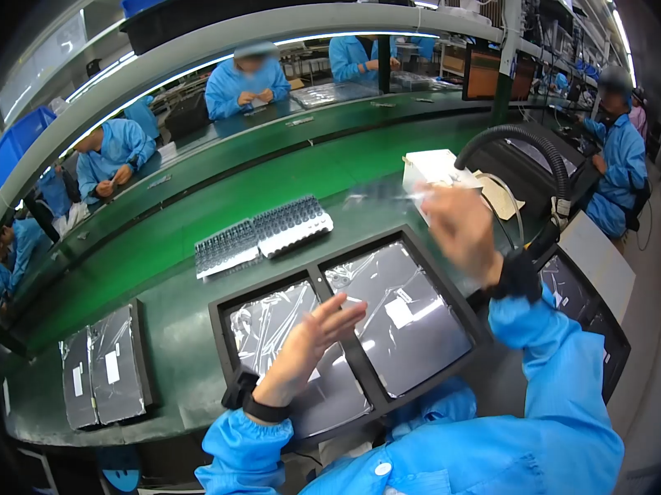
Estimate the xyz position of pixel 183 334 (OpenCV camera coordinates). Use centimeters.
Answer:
(-30.8, 18.0, 44.4)

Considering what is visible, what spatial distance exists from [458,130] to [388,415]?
97.5 cm

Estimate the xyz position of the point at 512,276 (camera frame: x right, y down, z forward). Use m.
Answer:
(0.214, 0.034, 0.242)

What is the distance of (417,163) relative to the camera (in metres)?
0.53

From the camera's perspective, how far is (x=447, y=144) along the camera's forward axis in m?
0.84

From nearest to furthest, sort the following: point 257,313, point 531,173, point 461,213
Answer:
point 461,213, point 257,313, point 531,173

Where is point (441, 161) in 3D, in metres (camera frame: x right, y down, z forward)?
(0.256, -0.202, 0.525)

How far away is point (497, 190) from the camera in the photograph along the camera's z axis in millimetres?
628

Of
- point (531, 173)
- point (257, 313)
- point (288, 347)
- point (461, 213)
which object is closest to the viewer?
point (461, 213)

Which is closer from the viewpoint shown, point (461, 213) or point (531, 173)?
point (461, 213)

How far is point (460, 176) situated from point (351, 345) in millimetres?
417

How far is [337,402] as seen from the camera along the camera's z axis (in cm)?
33.5

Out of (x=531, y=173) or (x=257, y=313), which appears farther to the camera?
(x=531, y=173)

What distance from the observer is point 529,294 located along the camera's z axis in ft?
0.77

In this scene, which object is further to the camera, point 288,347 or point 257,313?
point 257,313

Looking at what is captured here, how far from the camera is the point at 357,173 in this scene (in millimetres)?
704

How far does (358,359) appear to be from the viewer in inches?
14.38

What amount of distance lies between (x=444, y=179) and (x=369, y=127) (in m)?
0.50

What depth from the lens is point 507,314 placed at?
0.862ft

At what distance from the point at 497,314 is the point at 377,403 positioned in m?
0.21

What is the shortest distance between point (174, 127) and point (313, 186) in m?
1.16

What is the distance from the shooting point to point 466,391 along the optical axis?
17.59 inches

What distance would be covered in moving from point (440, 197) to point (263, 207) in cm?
52.0
